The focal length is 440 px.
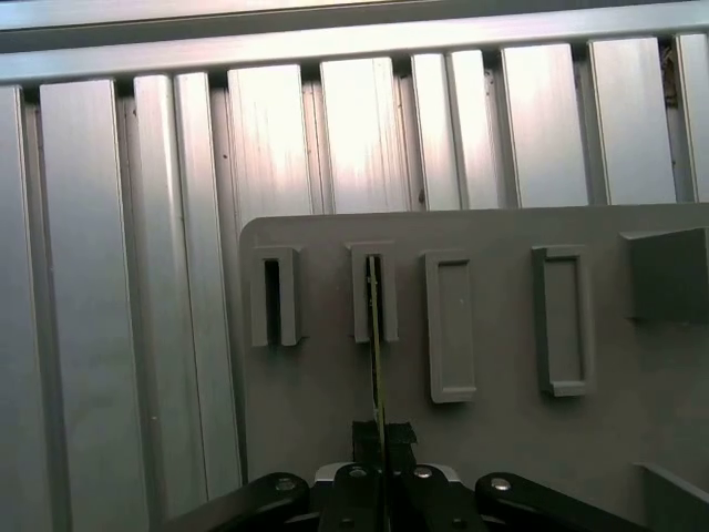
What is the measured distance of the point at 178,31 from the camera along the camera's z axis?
0.188 m

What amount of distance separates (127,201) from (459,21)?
0.538 feet

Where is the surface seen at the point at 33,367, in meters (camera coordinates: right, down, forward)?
(-0.133, 0.040, 0.181)

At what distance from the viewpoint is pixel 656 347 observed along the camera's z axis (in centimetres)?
18.1

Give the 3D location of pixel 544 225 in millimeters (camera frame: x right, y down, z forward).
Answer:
(79, -19, 180)

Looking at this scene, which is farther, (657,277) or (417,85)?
(417,85)

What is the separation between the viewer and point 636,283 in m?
0.176

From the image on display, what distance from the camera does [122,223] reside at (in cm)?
18.5

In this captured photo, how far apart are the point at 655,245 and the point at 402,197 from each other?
0.098 metres

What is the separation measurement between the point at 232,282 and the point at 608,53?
7.58 inches

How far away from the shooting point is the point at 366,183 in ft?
0.615

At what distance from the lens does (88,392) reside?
7.14 inches

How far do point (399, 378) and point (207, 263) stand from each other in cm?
9.3

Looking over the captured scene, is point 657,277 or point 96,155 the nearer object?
point 657,277

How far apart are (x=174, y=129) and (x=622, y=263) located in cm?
19.8

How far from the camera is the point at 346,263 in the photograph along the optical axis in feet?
0.583

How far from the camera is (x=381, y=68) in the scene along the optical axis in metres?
0.190

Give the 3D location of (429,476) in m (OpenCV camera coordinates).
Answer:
(0.020, 0.052, 0.111)

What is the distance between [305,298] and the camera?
0.177 meters

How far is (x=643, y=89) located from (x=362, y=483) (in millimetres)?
202
